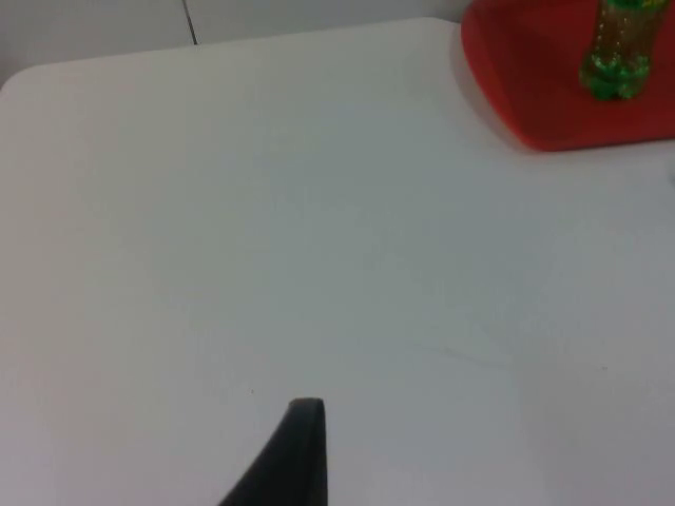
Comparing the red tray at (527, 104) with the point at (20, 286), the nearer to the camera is the point at (20, 286).
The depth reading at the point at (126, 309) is 50.1 cm.
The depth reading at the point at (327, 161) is 59.8 cm.
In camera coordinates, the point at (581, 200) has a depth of 54.5 cm.
